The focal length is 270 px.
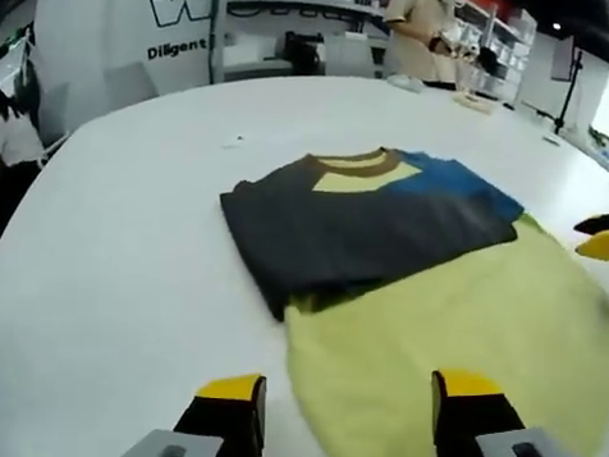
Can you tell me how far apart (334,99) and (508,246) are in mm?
550

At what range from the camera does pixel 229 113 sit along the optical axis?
1.700 ft

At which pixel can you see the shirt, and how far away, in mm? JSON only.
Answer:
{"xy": [421, 293], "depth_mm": 184}

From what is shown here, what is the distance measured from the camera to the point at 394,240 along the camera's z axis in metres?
0.221

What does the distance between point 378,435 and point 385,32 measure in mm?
3372

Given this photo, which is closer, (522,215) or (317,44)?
(522,215)

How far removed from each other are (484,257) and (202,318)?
0.246 m

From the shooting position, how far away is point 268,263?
189 mm

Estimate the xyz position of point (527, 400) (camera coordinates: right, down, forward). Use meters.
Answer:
(0.148, 0.116, 0.109)

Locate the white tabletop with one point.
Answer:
(114, 268)

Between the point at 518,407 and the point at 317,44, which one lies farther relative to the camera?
the point at 317,44

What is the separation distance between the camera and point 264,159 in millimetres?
344

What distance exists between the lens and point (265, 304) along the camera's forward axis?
18.0 centimetres

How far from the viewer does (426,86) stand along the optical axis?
3.695 feet

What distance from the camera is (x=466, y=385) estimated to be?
73 mm

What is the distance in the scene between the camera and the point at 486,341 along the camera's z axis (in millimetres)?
150

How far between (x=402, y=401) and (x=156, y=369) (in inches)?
6.00

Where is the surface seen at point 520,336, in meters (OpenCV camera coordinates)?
(0.165, 0.082, 0.149)

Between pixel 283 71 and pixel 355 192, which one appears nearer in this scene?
pixel 355 192
